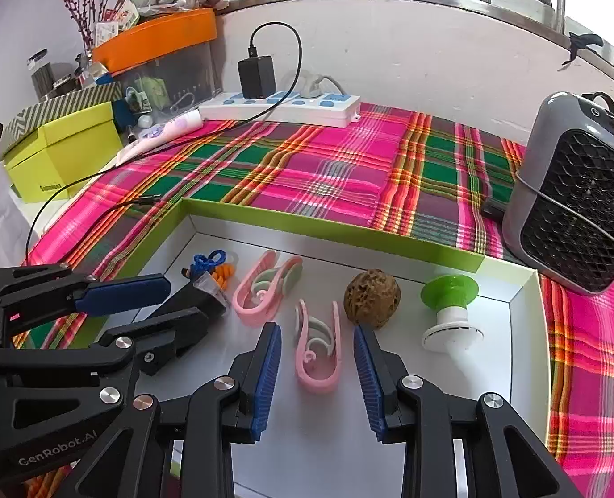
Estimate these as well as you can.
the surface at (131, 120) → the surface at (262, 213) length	52.6 cm
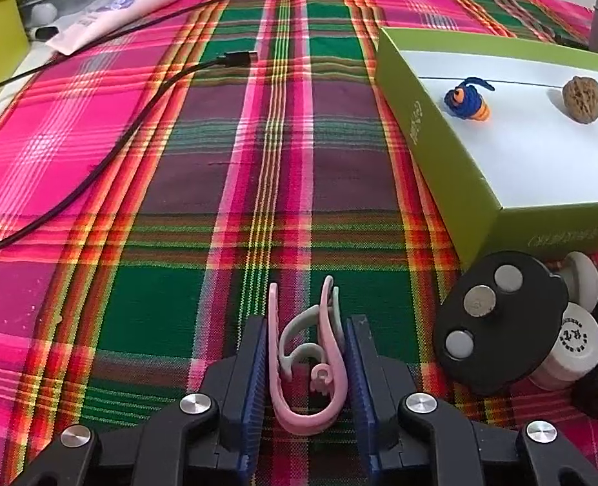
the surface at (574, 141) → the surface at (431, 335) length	16.7 cm
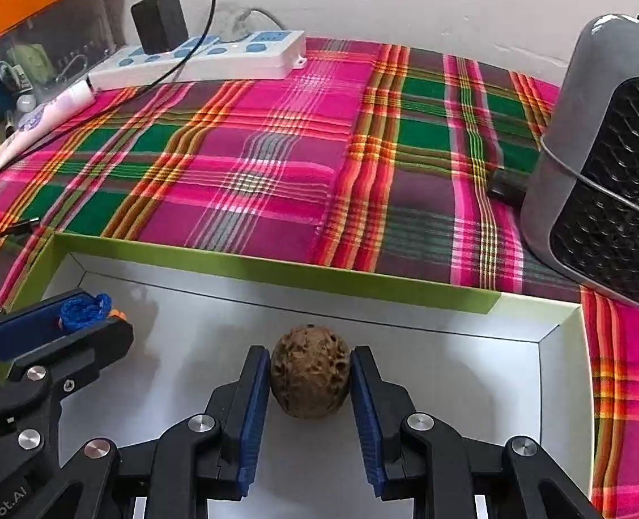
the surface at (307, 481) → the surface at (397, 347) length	6.4 cm
